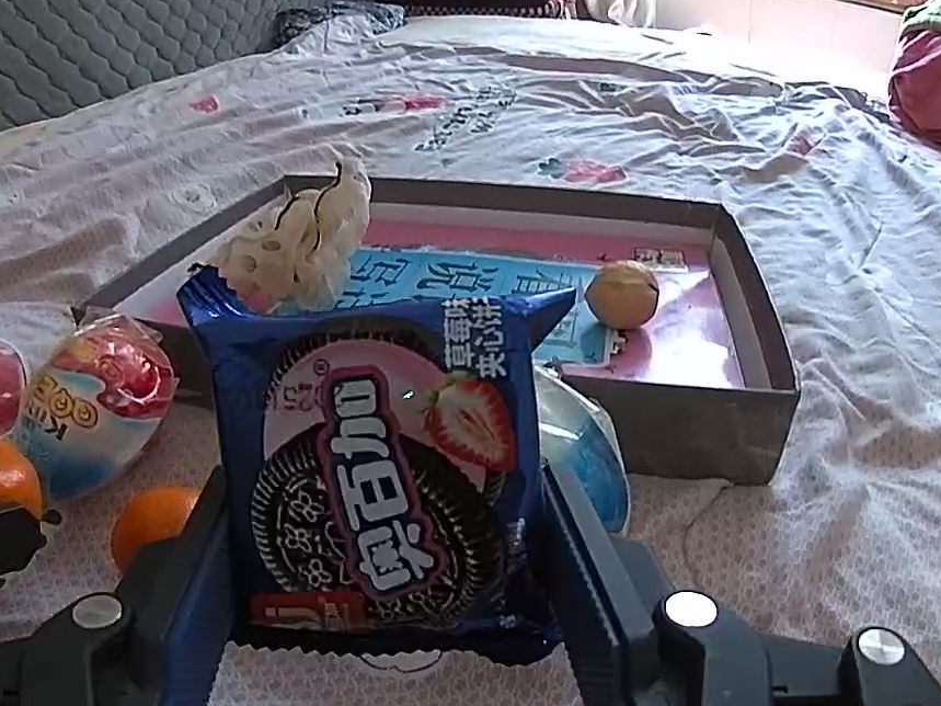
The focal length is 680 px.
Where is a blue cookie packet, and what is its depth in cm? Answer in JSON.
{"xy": [381, 462], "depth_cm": 10.2}
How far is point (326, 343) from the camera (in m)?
0.106
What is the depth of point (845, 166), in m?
0.552
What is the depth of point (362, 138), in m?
0.640
